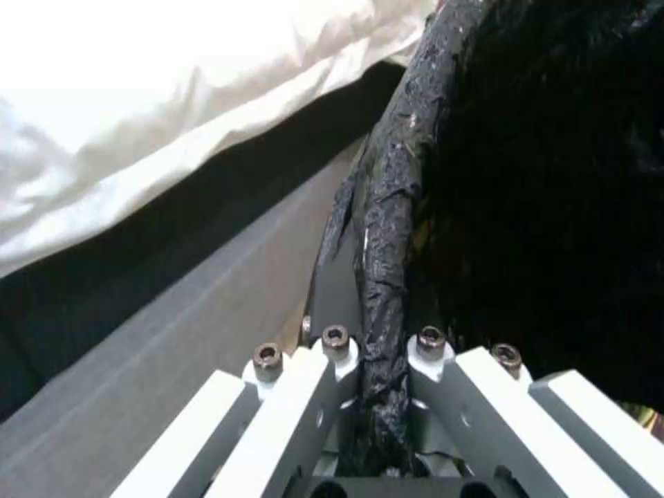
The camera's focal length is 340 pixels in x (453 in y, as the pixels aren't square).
Depth estimate for the point at <505, 36>, please. Give it in cm.
Answer:
14.0 cm
In this picture, how far from the camera is the point at <256, 331> in cm?
Answer:
54.4 cm
From this vantage point, how far off is the point at <70, 380> in cm?
Answer:
33.4 cm
Could you estimate how far the point at <217, 83> is from the camera in cm?
Answer:
31.8 cm
Estimate how far from the lens the point at <604, 193> is. Give it in cm.
Answer:
18.5 cm
What's the camera depth reading for the point at <173, 64> in cm?
Answer:
28.1 cm
Tell me how far into the scene the point at <26, 172> sits, measured from the camera. Give it in cm.
Answer:
22.6 cm
